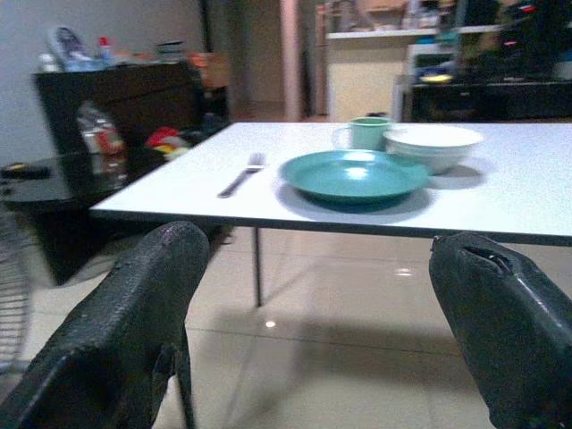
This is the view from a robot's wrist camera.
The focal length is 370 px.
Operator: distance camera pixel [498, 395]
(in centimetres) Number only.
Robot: 7
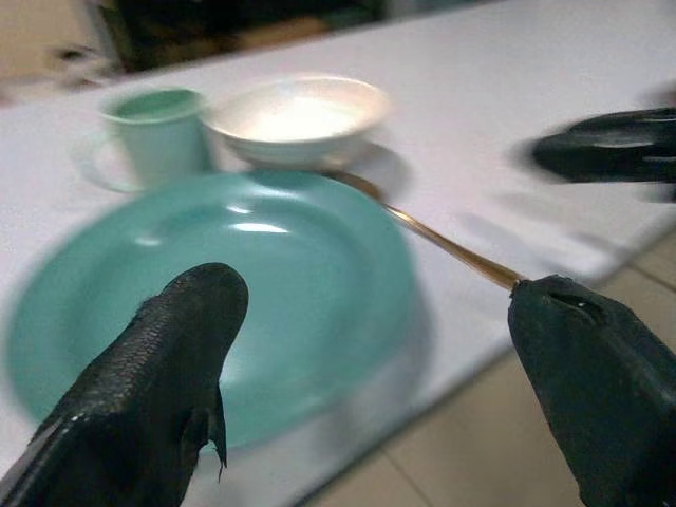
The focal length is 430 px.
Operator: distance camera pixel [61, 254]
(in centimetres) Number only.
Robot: 26
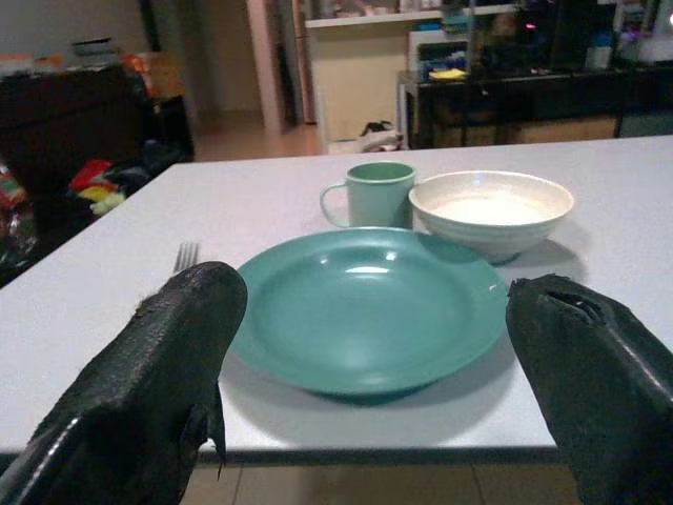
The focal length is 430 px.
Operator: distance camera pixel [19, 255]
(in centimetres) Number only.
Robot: 107
